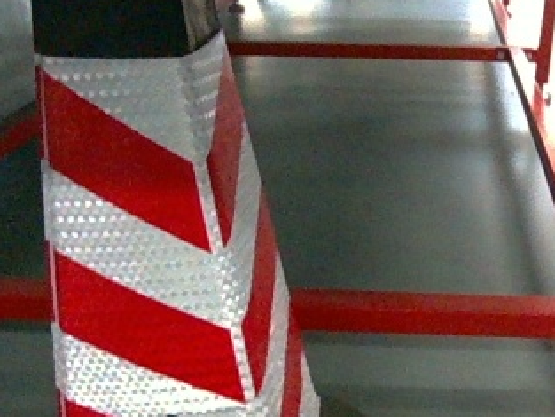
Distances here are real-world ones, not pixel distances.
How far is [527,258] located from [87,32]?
89.1 cm

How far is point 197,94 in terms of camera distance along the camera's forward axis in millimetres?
503

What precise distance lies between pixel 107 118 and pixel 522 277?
2.668 ft

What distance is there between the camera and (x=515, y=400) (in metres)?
0.873

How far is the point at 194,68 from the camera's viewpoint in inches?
19.64

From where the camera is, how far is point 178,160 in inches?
19.93

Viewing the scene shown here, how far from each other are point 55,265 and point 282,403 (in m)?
0.220

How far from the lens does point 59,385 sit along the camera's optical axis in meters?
0.589

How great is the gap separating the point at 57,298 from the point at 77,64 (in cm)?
17.3

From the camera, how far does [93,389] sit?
1.897 feet

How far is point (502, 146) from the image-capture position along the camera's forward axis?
1664 millimetres

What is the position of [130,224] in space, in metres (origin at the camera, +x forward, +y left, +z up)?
(0.526, 0.101, -0.013)

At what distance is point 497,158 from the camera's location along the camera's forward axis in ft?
5.230

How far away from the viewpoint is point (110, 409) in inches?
22.91

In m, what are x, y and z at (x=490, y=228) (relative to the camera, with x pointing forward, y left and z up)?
(1.286, -0.395, -0.035)

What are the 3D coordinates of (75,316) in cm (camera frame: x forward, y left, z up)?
(55.8, 14.8, -8.2)

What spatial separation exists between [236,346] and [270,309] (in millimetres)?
71
